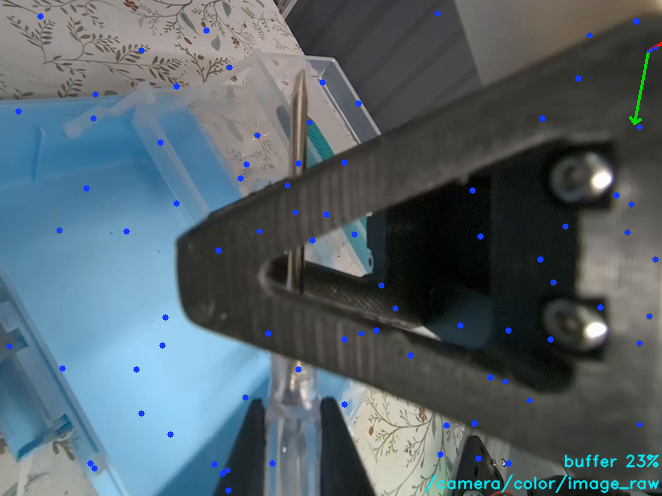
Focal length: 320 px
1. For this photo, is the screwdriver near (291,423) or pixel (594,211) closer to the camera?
pixel (594,211)
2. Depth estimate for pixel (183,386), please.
0.229 metres
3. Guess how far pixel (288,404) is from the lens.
0.078 metres
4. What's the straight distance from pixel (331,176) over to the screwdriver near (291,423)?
0.056 metres
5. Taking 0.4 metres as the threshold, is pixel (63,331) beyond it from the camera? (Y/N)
N
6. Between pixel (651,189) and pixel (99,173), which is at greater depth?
pixel (99,173)
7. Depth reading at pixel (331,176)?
0.053 metres
